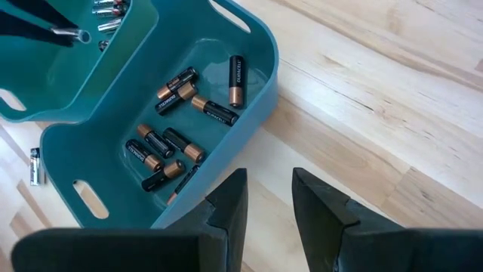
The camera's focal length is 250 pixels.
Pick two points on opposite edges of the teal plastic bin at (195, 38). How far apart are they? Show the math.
Real size ~ 20.4 cm
Opposite edges: (77, 219), (249, 14)
Size in the image = sqrt((249 - 77)**2 + (219 - 14)**2) = 268 px
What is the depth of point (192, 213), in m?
0.067
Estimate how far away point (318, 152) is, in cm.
21.8
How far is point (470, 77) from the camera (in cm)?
18.9
